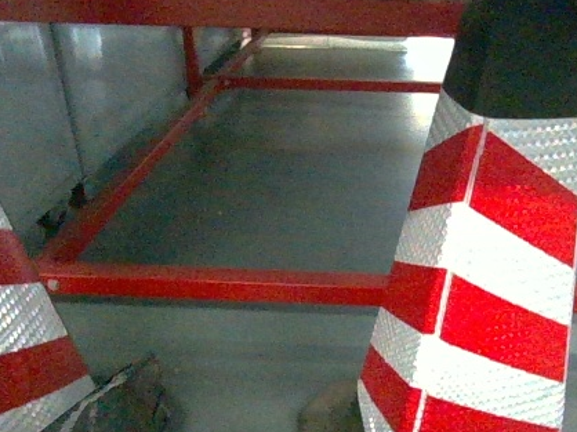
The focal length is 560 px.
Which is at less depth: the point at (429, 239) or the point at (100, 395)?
Should be the point at (100, 395).
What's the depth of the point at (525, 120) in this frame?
Estimated at 17.2 in.
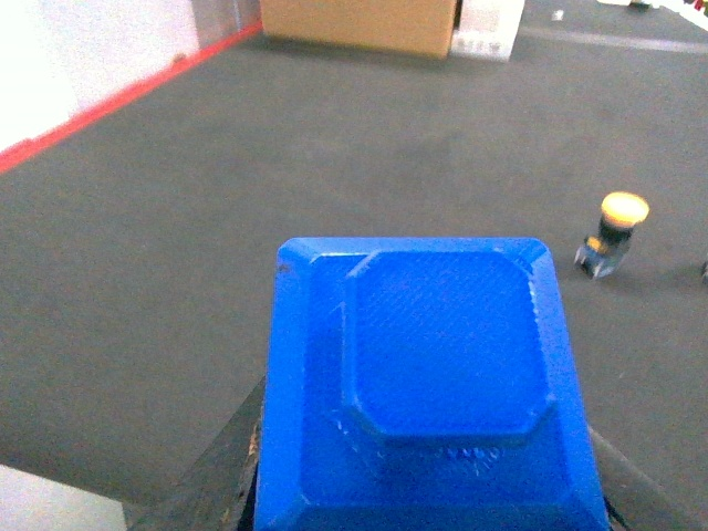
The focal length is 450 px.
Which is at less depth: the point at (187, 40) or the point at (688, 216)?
Should be the point at (688, 216).
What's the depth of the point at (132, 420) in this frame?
Estimated at 12.9 in.
